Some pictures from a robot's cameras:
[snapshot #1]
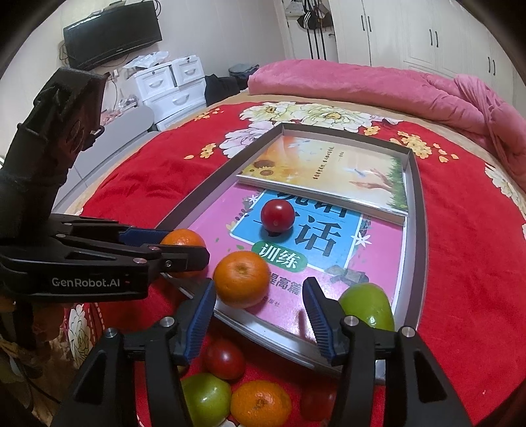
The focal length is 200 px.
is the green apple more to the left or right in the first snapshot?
right
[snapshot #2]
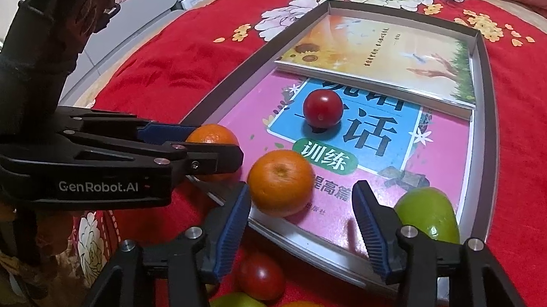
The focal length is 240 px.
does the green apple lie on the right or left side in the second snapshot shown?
right
